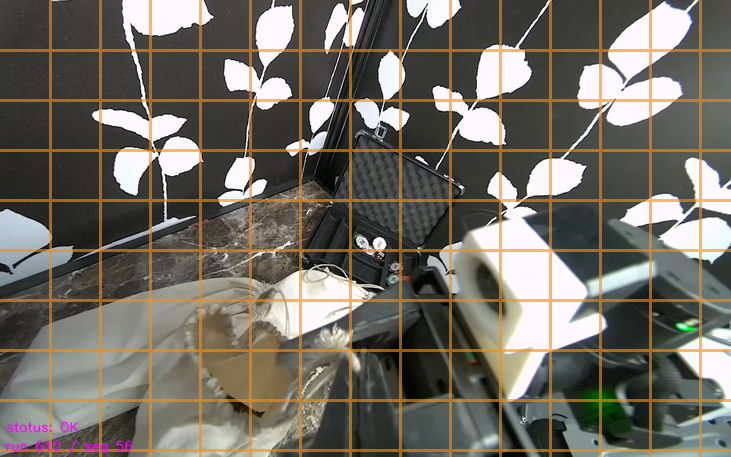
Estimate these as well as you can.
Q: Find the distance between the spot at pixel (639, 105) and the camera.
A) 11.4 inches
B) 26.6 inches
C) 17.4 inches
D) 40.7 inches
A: C) 17.4 inches
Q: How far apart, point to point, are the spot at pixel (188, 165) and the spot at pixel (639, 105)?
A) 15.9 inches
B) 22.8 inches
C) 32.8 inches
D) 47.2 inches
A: C) 32.8 inches
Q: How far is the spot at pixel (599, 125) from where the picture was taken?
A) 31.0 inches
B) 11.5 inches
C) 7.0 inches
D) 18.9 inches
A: D) 18.9 inches
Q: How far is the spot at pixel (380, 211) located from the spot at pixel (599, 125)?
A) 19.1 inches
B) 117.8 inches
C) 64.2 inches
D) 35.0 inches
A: A) 19.1 inches
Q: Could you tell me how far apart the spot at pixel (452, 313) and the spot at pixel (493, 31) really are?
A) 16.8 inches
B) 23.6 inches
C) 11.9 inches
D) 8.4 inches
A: B) 23.6 inches
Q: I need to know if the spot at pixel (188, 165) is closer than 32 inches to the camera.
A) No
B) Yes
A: B) Yes
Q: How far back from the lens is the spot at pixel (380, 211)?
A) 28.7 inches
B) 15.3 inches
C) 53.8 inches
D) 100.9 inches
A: A) 28.7 inches
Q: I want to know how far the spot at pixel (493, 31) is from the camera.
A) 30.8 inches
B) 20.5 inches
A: B) 20.5 inches
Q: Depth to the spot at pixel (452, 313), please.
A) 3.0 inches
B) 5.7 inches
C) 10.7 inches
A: B) 5.7 inches
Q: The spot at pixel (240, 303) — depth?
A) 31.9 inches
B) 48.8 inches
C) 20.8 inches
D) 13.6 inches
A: D) 13.6 inches
